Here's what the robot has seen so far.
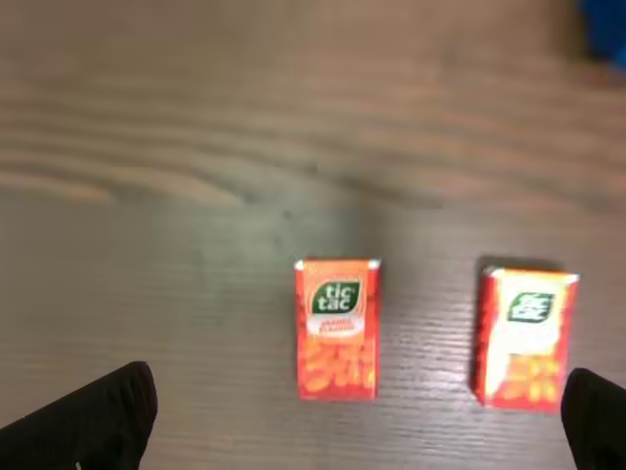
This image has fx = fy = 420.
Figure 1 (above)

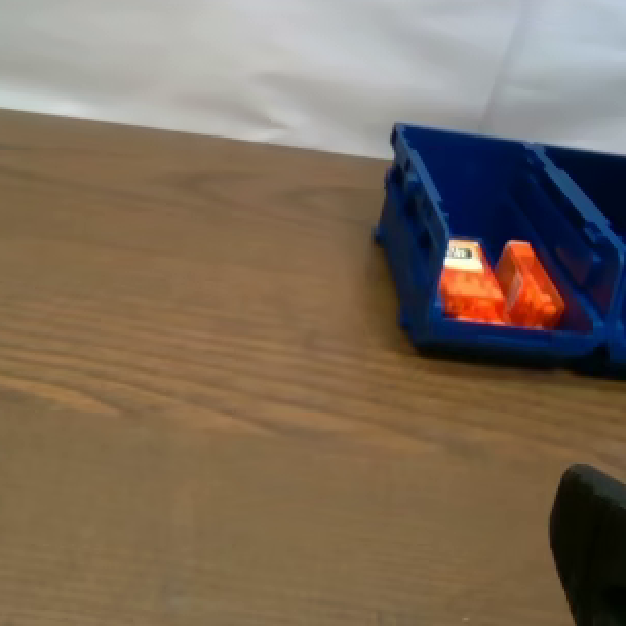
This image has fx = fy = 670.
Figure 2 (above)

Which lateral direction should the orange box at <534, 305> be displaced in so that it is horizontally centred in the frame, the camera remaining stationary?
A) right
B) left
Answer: B
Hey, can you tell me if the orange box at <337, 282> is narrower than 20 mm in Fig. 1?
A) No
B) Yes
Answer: A
